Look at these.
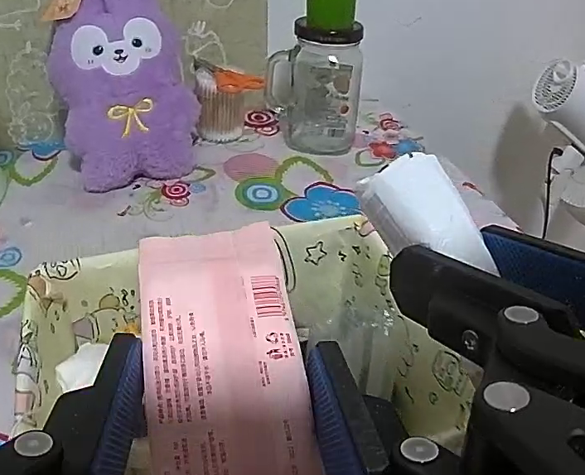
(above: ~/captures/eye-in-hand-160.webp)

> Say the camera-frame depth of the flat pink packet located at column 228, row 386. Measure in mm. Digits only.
113
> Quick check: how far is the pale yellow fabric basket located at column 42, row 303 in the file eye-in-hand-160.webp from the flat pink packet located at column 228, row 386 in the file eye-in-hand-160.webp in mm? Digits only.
168
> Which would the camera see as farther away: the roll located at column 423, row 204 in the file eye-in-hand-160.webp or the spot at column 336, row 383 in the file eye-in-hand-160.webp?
roll located at column 423, row 204 in the file eye-in-hand-160.webp
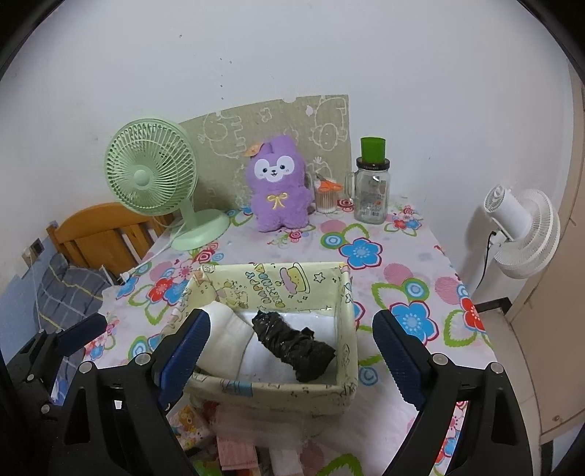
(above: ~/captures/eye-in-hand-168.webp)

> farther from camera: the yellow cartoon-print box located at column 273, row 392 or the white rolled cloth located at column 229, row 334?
white rolled cloth
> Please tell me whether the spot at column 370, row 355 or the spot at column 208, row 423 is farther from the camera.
spot at column 370, row 355
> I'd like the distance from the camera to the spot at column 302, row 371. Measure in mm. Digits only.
219
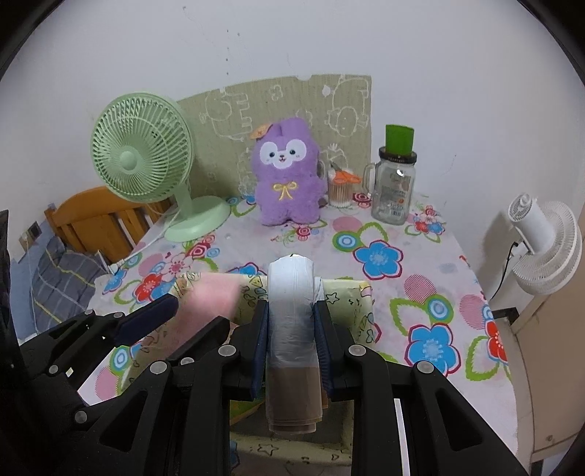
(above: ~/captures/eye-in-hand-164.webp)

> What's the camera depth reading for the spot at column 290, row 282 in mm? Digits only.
120
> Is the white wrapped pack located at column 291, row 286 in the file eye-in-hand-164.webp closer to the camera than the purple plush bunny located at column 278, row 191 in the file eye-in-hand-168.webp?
yep
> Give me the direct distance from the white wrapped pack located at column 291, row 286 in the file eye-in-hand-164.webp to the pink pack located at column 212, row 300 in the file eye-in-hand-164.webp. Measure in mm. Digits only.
137
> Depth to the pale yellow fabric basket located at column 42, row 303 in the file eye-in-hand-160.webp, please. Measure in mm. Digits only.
237
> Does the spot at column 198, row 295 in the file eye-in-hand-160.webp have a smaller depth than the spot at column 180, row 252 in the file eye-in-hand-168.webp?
yep
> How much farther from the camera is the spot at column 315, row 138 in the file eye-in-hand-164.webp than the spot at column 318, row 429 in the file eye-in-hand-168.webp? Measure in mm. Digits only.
265
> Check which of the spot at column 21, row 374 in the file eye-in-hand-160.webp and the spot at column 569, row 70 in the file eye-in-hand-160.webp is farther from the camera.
spot at column 569, row 70 in the file eye-in-hand-160.webp
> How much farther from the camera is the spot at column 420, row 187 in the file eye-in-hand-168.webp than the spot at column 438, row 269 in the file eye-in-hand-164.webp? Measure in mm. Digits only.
240
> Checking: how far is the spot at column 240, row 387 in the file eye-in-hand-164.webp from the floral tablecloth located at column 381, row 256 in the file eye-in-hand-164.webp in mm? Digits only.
331
